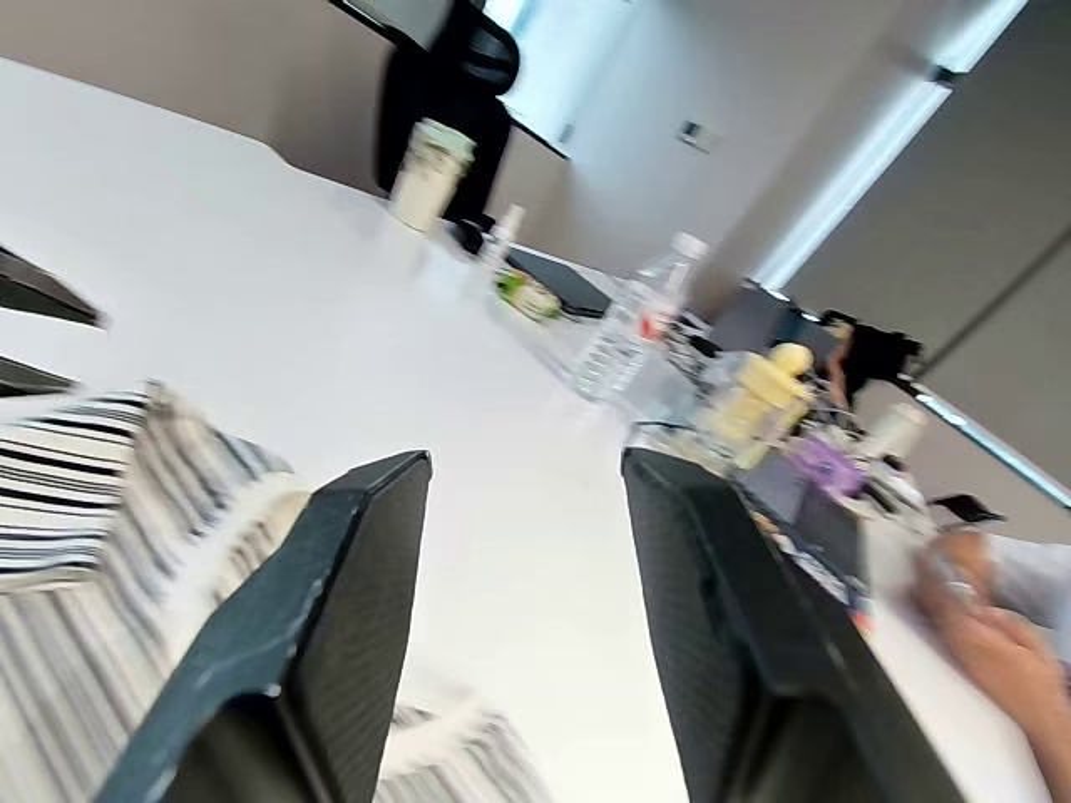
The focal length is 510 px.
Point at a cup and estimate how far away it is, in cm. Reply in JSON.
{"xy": [427, 169], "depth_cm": 77.0}
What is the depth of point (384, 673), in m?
0.074
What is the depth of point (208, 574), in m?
0.223
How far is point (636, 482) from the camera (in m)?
0.089
